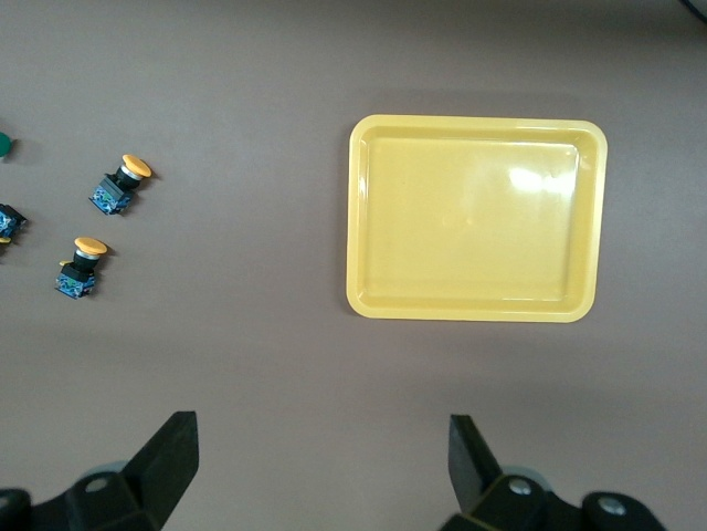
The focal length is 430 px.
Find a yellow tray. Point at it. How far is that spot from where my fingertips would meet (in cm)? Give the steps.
Where the fingertips would meet: at (328, 423), depth: about 16.4 cm
Yellow tray: at (475, 212), depth: about 58.5 cm
Ahead = object depth - fingertip depth = 58.5 - 16.4 = 42.1 cm
Right of the fingertips: about 17.4 cm
Down from the fingertips: about -13.4 cm
Distance = sqrt(ahead^2 + right^2 + down^2) = sqrt(42.1^2 + 17.4^2 + (-13.4)^2) = 47.5 cm
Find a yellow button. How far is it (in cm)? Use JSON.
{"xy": [130, 160], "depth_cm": 55.5}
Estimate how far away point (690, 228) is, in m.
0.58
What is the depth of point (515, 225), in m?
0.59
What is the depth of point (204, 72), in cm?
56.8
